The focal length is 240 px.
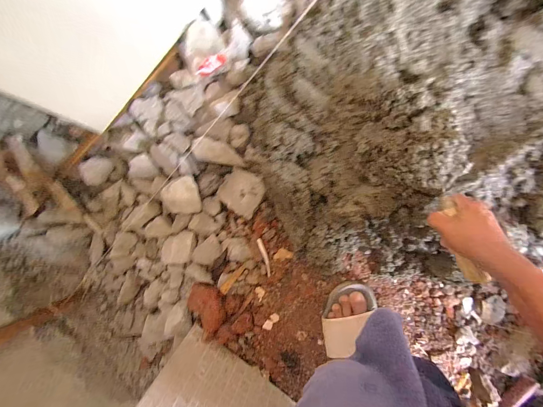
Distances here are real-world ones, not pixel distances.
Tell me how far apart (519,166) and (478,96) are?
0.460ft

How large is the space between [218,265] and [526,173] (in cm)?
60.5

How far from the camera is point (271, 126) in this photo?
45.1 centimetres

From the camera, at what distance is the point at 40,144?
20.98 inches

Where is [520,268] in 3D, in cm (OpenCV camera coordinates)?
(28.6, 7.5, 28.0)

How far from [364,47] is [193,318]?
26.48 inches

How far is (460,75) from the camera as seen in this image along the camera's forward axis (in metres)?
0.428

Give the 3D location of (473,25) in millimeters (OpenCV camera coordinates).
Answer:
(354, -311, 425)

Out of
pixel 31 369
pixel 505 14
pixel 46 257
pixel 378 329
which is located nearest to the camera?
pixel 378 329

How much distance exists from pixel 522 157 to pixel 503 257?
0.794 feet

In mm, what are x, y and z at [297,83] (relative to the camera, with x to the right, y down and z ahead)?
(48, -217, 440)

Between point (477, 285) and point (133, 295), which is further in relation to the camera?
point (133, 295)

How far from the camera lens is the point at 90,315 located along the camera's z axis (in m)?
0.631

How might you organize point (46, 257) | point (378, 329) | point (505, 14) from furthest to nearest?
point (46, 257) > point (505, 14) > point (378, 329)

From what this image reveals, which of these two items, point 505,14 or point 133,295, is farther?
point 133,295

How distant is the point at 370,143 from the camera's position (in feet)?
1.368

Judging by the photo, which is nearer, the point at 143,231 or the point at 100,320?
the point at 143,231

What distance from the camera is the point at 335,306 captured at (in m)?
0.505

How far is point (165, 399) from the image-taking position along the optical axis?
0.435 m

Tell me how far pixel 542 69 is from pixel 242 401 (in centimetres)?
81.8

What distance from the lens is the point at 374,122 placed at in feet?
1.360

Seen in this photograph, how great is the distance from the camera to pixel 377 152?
1.359ft

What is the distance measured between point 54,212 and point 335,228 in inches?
25.22
